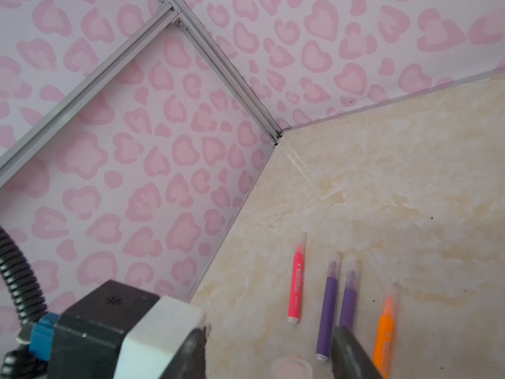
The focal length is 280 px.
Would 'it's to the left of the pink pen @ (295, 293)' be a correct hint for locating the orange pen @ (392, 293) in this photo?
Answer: no
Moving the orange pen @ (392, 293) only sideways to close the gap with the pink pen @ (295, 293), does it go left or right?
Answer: left
